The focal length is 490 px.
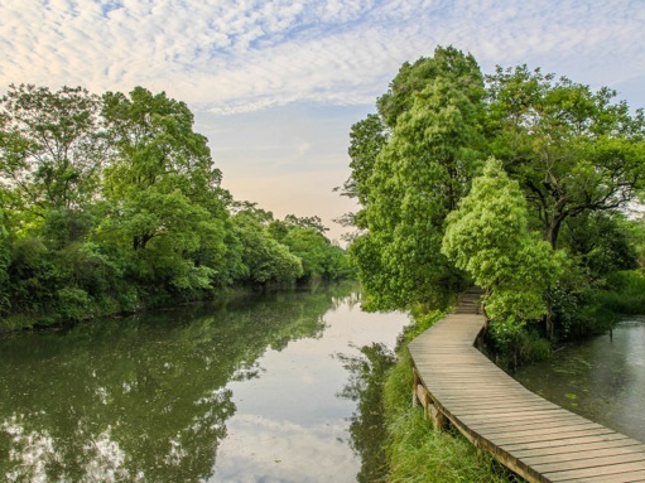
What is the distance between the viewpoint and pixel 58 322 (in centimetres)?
2318

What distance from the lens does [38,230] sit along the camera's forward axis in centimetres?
2382

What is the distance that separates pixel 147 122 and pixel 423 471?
95.5 feet

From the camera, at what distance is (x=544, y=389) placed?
10396mm

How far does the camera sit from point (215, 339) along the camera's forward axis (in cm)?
1959

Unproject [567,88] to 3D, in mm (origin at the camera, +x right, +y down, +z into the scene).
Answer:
(8250, -5147, 16002)

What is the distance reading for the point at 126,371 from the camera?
14.5 metres

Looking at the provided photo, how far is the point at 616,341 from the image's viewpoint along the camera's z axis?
52.4 ft

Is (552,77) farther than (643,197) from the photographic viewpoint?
Yes

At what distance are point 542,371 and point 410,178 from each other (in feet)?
22.0

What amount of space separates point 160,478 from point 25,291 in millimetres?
17225

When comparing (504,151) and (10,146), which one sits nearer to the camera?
(504,151)

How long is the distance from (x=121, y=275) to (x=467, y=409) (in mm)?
24079

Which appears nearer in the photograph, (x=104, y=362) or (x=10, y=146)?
(x=104, y=362)

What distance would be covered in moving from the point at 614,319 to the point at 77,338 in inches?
856

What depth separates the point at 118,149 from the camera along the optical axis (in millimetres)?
30387

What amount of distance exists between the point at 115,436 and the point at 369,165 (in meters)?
14.4

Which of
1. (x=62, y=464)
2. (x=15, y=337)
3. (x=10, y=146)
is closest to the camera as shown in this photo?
(x=62, y=464)

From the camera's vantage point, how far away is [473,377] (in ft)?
25.3

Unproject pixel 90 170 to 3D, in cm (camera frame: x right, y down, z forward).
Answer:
(-1300, -399, 2899)

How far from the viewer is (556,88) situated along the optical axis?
16199 millimetres

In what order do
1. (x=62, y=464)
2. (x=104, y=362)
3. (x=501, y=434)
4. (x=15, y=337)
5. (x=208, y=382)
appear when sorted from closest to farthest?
(x=501, y=434) → (x=62, y=464) → (x=208, y=382) → (x=104, y=362) → (x=15, y=337)

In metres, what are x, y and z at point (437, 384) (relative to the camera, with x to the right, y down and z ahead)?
(1.74, 2.15, 7.32)
